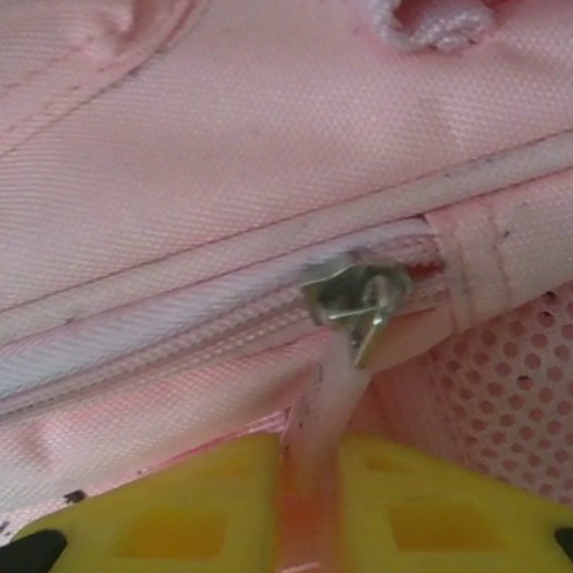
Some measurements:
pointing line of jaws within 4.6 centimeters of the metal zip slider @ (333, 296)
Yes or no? Yes
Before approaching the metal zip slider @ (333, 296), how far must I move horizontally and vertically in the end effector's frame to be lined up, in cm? right by 0.3, then up by 2.3
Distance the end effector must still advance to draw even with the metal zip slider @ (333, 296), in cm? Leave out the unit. 0.9
